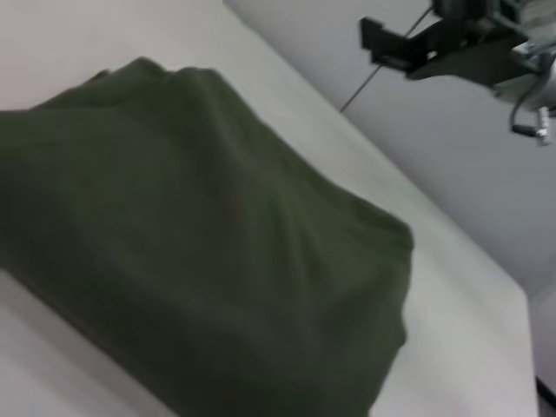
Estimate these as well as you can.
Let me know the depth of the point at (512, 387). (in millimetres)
460 millimetres
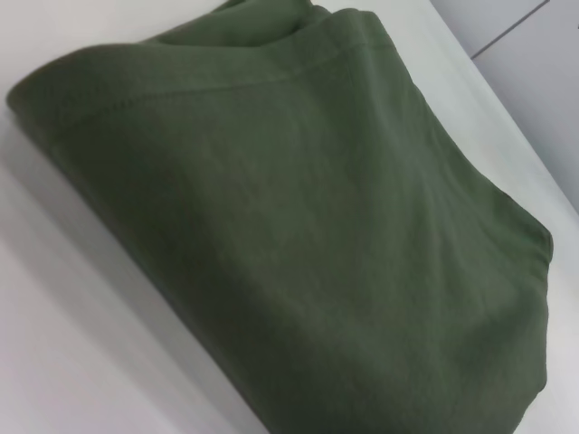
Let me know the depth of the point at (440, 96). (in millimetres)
550 millimetres
